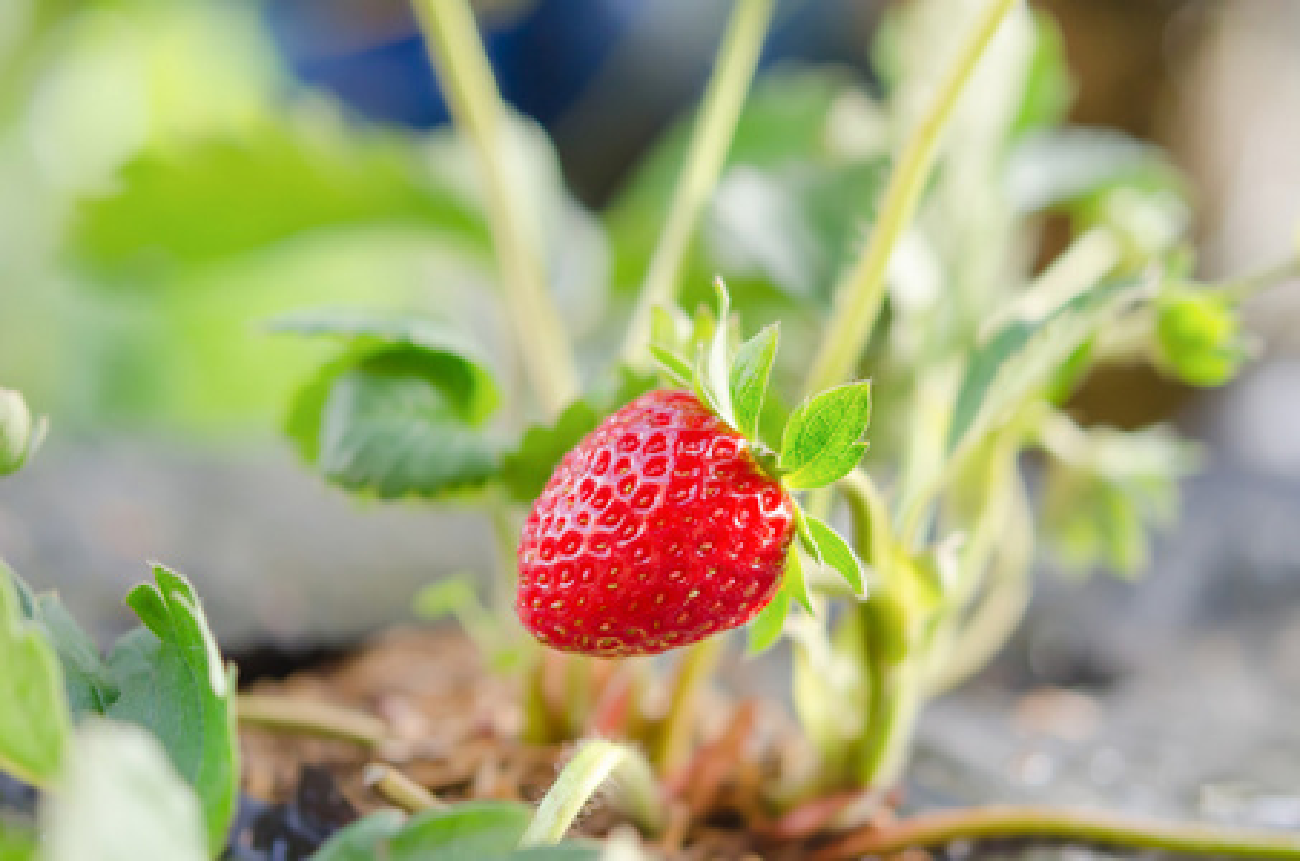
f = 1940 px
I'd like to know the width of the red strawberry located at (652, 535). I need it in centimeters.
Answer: 3.2cm
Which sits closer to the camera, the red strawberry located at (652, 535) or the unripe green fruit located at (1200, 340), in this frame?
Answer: the red strawberry
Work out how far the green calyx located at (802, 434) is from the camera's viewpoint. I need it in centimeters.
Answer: 22.0cm
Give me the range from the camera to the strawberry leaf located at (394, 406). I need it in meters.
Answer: 0.262m
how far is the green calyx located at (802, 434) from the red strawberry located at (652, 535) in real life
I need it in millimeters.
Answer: 21mm
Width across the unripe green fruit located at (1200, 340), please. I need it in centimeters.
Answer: 1.2cm
